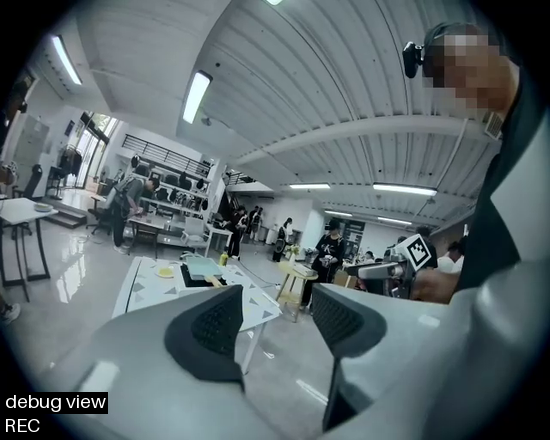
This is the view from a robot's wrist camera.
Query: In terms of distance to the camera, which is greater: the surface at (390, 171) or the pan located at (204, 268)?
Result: The surface at (390, 171).
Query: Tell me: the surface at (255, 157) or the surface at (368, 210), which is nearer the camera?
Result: The surface at (255, 157).
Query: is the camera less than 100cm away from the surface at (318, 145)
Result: No.
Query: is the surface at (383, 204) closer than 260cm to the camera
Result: No.
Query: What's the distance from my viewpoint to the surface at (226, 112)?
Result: ~179cm.
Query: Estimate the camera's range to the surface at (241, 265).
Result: ~318cm.
